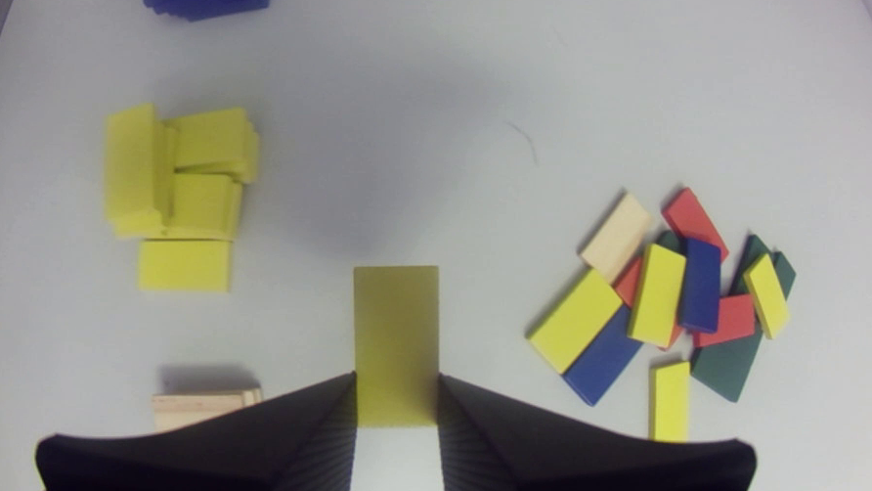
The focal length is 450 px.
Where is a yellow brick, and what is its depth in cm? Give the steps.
Location: (396, 289)
Opposite edges: (396, 267), (396, 425)
Size in pixels = 425 - 267 = 158 px
True size ≈ 4.6 cm
Distance = focal length * true size / size in pixels = 450 * 4.6 / 158 = 13.1 cm
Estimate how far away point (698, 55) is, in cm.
19.8
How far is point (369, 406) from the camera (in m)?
0.125
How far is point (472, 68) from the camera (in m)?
0.187
